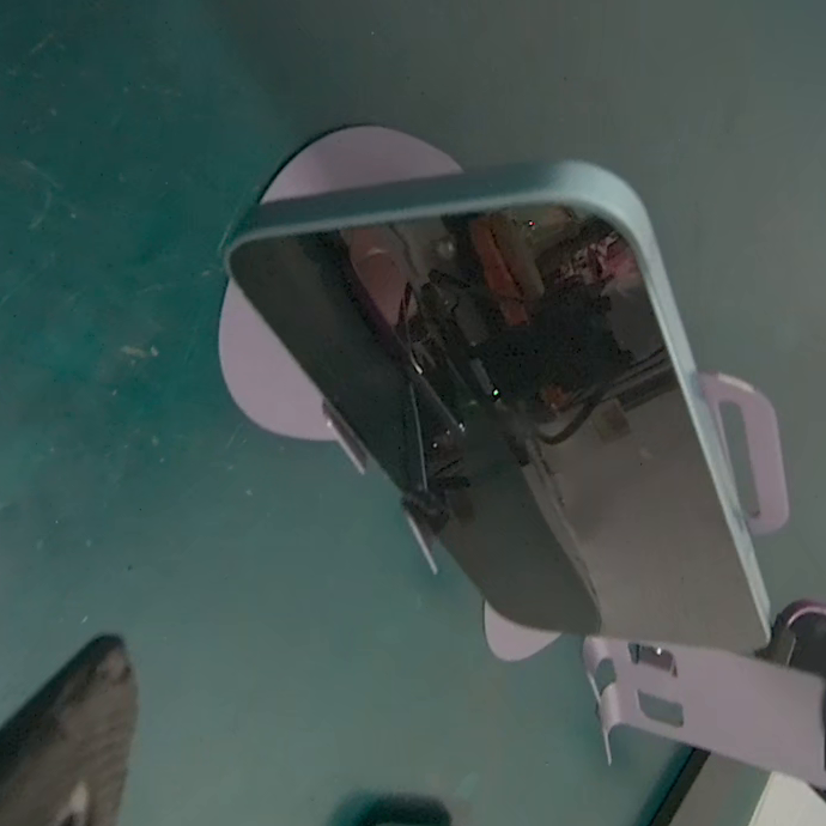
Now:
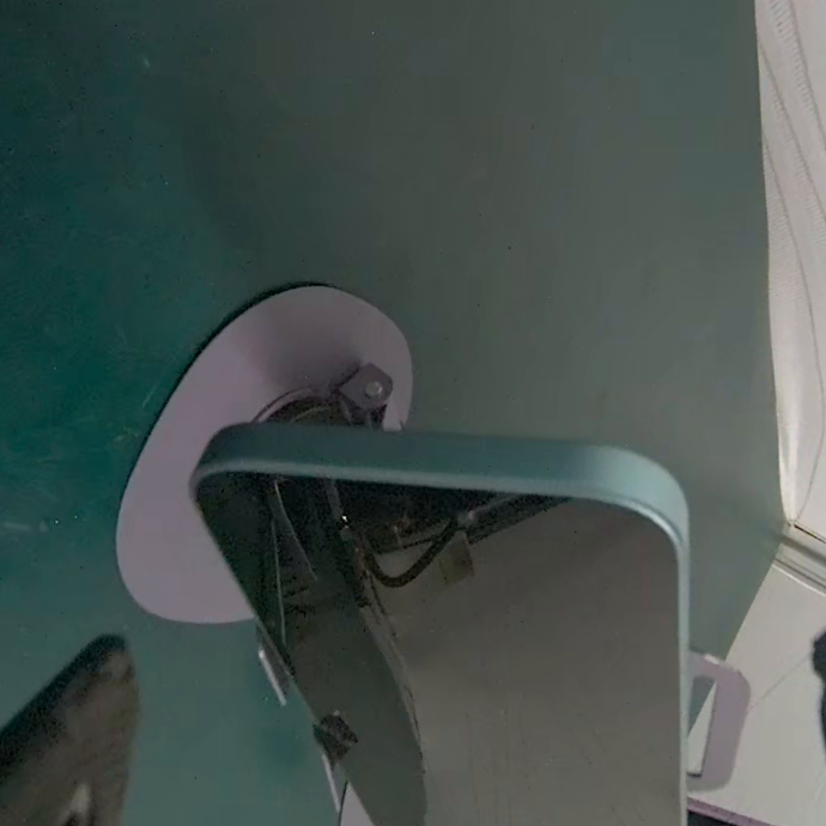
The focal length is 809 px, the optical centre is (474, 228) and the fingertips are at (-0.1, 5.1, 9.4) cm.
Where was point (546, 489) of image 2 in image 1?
[509, 201]
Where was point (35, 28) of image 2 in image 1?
out of view
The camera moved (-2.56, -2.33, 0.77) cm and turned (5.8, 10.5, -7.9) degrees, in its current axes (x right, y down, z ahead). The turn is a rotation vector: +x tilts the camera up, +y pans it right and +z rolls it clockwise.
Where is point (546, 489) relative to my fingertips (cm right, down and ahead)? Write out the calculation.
Match in image 1: (509, 201)
Lens distortion: small, but non-square pixels can throw off triangulation
Estimated depth ≈ 10.0 cm
Right of the camera ≈ 0.9 cm
Down from the camera ≈ 3.0 cm
From the fingertips = (right, down, depth) − fingertips = (0.9, 3.0, 10.0) − (-0.1, 5.1, 9.4) = (1.0, -2.1, 0.6) cm
Between the fingers? maybe
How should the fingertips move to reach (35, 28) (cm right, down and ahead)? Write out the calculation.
Match in image 1: out of view, so can't triangulate
Estimated depth ≈ 13.4 cm
Right of the camera ≈ -7.3 cm
Down from the camera ≈ -3.1 cm
From the fingertips = (right, down, depth) − fingertips = (-7.3, -3.1, 13.4) − (-0.1, 5.1, 9.4) = (-7.2, -8.2, 4.0) cm
Between the fingers? no
